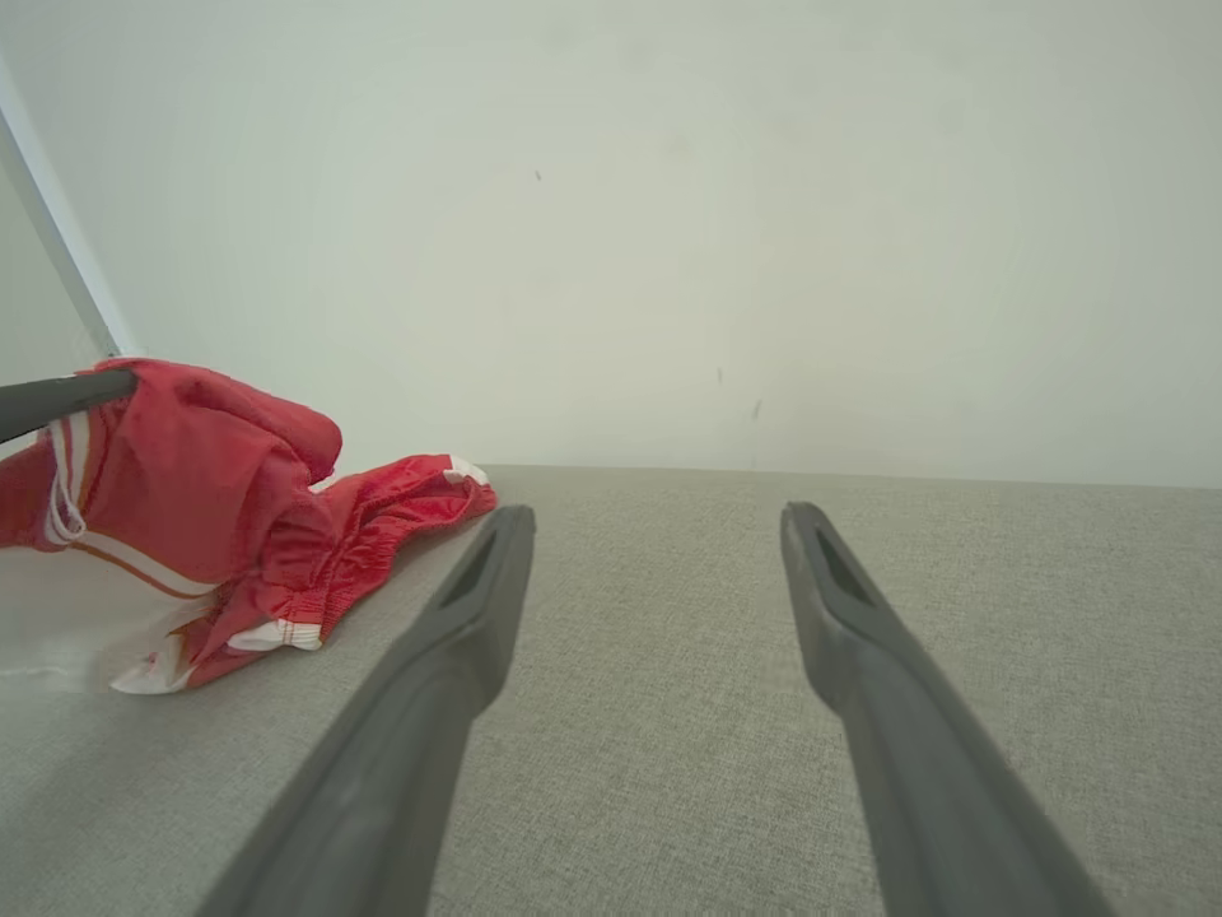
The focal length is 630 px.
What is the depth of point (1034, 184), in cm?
41.6
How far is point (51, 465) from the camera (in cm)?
26.2
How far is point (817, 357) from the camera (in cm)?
53.0
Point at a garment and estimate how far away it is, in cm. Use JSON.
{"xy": [183, 510], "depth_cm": 30.1}
